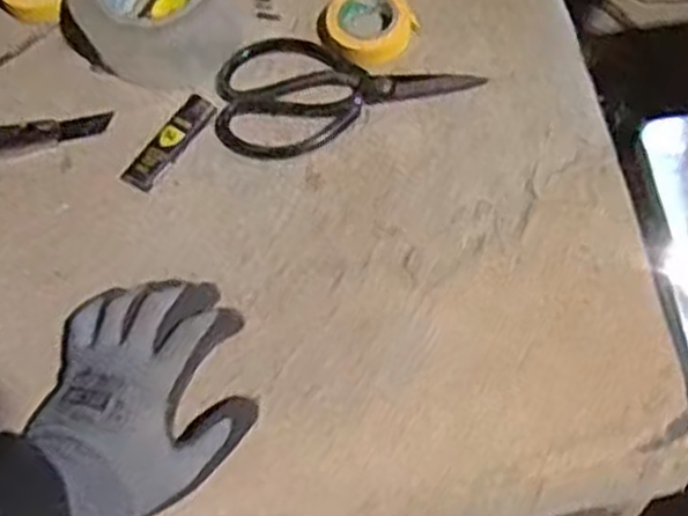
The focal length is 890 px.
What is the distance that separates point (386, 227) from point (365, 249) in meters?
0.02

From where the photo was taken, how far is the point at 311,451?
1.826ft

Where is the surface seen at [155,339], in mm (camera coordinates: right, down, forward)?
(-113, 50, 555)

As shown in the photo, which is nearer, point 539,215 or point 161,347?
point 161,347

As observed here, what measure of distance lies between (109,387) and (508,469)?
0.807 ft

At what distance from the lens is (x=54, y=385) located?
0.59m

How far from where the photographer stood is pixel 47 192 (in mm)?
668

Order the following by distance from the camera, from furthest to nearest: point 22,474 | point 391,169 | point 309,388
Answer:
point 391,169
point 309,388
point 22,474

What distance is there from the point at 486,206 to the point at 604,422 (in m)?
0.17

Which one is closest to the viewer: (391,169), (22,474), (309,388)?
(22,474)

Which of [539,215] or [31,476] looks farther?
[539,215]

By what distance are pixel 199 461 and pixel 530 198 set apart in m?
0.28

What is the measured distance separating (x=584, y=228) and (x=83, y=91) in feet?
1.24

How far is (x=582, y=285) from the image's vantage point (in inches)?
22.85

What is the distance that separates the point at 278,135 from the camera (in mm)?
662

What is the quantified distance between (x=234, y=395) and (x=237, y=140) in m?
0.19

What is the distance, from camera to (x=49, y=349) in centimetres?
61.5

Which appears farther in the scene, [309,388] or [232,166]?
[232,166]

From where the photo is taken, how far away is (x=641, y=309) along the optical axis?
0.57 meters

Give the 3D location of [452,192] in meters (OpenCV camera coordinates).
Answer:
(0.076, -0.045, 0.625)

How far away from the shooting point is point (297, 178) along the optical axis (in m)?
0.65

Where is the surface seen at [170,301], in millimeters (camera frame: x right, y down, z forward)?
(-107, 28, 572)

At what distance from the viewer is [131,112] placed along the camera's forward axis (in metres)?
0.68
